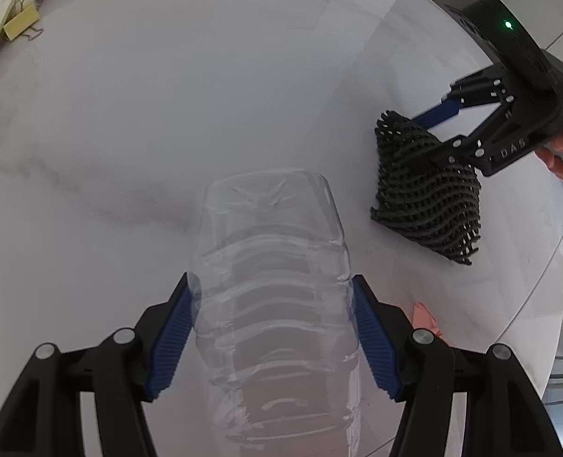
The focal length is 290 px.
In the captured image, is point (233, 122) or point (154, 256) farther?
point (233, 122)

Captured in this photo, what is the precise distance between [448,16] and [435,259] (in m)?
0.678

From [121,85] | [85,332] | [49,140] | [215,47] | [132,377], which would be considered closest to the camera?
[132,377]

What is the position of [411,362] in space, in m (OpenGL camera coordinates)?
(0.037, -0.039, -0.071)

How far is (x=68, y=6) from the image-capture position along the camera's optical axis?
197 millimetres

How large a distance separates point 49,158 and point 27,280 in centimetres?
9.1

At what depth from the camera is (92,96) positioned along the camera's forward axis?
0.181m

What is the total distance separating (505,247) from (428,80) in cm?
23.9

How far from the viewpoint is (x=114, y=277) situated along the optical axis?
0.509 feet

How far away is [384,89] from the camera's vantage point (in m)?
0.277

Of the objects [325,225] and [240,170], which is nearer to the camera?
[325,225]

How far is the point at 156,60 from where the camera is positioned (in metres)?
0.207

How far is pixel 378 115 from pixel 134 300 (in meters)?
0.263

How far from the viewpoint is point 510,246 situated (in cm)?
27.6

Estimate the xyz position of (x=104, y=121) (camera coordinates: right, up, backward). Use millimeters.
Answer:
(-135, 81, -179)

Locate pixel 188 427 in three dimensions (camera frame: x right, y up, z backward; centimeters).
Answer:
(-5.6, -12.5, -14.1)

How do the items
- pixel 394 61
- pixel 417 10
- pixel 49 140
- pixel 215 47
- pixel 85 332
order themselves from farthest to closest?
pixel 417 10, pixel 394 61, pixel 215 47, pixel 49 140, pixel 85 332

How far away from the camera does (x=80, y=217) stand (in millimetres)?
157

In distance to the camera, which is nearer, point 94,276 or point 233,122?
point 94,276

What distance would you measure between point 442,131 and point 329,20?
19.9 centimetres

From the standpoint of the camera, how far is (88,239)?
155 mm

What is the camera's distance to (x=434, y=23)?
420mm

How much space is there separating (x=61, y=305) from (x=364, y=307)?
0.173m
